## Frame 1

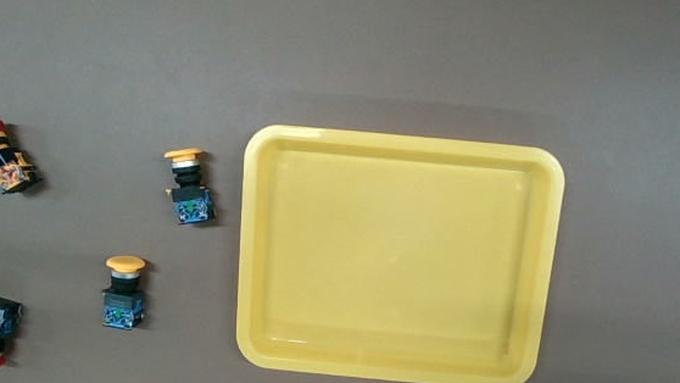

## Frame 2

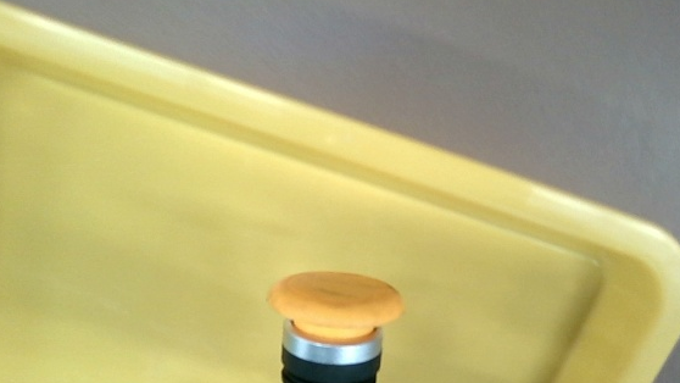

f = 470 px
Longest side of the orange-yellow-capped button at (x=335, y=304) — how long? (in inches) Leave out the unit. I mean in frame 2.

1.5

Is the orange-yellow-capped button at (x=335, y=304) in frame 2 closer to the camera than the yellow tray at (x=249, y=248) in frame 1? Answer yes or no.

Yes.

